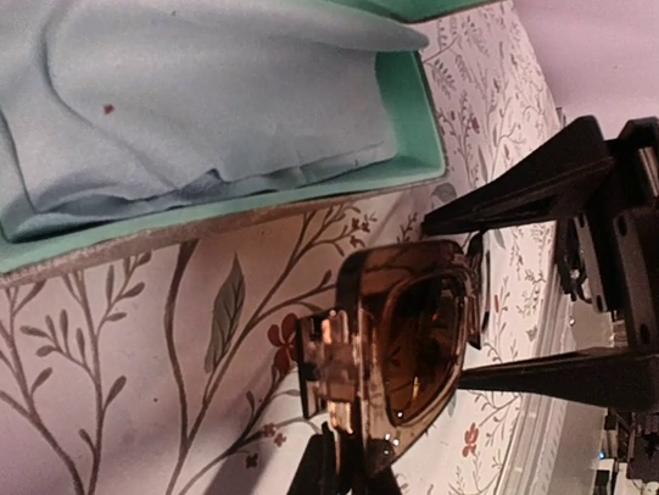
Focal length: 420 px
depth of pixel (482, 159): 9 in
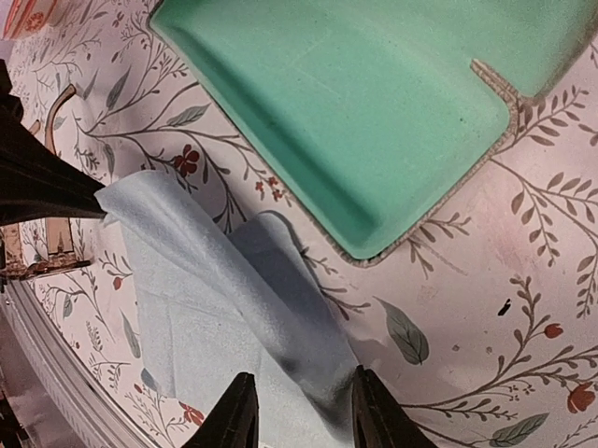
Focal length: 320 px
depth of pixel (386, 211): 4 in
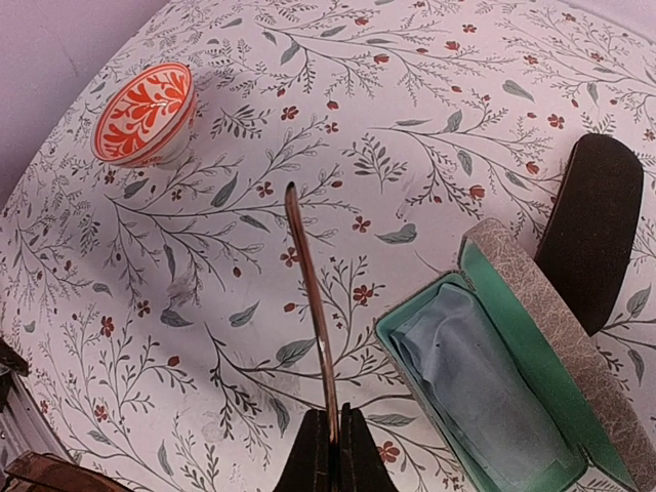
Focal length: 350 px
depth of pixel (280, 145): 11 in
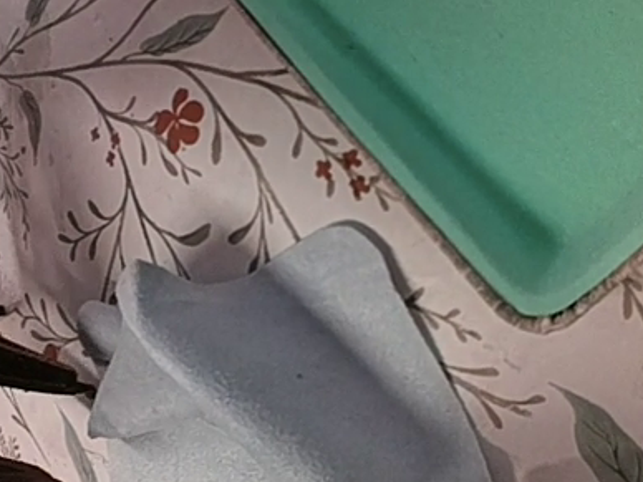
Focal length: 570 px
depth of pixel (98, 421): 5 in
